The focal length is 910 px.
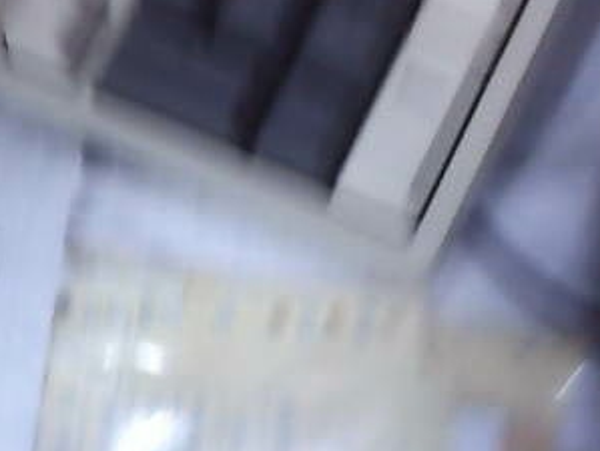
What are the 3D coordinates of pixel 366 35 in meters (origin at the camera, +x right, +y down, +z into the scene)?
(0.013, -0.037, 0.182)

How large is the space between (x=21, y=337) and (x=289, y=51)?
0.294ft

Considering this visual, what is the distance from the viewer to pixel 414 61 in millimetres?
179

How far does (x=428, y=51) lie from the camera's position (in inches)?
7.05

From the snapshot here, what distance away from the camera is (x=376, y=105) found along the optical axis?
179mm

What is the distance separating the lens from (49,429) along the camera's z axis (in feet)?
0.651

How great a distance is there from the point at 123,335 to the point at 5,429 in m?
0.034

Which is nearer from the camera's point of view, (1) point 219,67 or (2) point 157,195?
(1) point 219,67

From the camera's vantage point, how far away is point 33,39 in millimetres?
196

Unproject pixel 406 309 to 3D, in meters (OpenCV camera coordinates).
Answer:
(0.023, 0.019, 0.202)

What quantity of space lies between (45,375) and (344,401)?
0.223 feet

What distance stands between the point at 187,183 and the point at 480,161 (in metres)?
0.071

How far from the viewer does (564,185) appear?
0.699 ft

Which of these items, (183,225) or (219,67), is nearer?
(219,67)

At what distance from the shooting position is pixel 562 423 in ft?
0.640

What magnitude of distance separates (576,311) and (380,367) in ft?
0.145

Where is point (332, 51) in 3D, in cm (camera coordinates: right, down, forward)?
(0.6, -3.4, 18.3)

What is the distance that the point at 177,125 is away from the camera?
0.190 m

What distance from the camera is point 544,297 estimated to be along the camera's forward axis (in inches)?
8.04

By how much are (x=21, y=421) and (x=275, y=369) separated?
5.9cm
